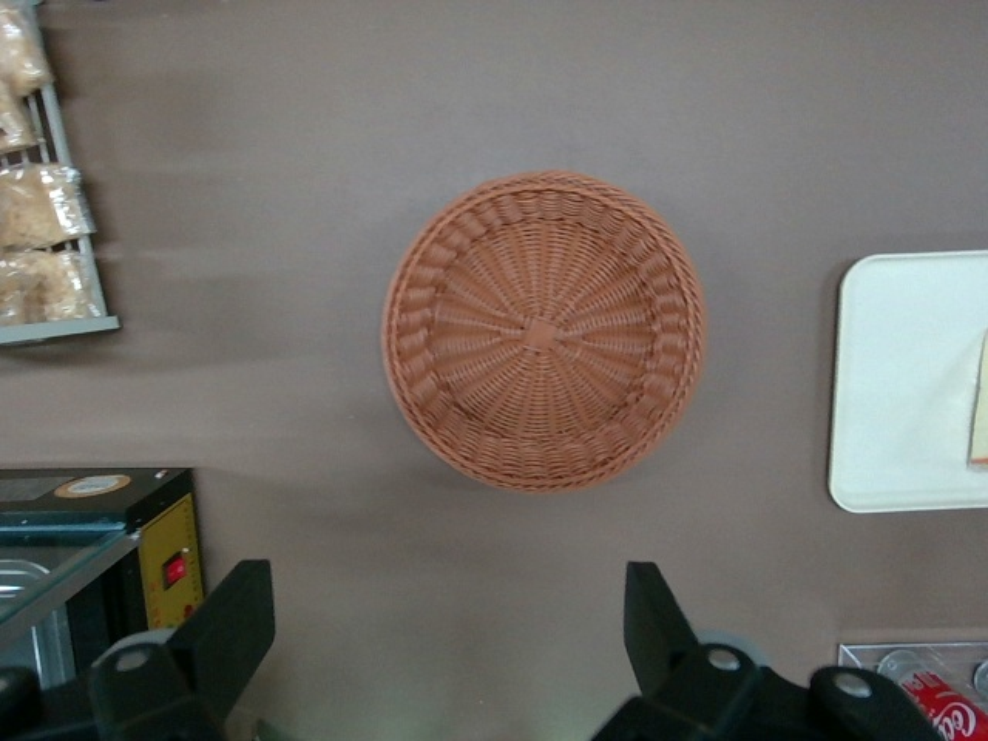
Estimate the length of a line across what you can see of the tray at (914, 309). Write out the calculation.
Actual size ≈ 26.6 cm
Opposite edges: (908, 255), (908, 510)
Size in pixels = 510 - 255 = 255 px
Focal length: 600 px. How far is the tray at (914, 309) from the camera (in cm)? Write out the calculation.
Distance = focal length × actual size / size in pixels = 600 × 26.6 / 255 = 62.6 cm
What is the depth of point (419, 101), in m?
0.562
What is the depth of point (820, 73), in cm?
55.7
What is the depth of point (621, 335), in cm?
58.6
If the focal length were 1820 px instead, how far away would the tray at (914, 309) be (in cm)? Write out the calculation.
Distance = focal length × actual size / size in pixels = 1820 × 26.6 / 255 = 189.9 cm
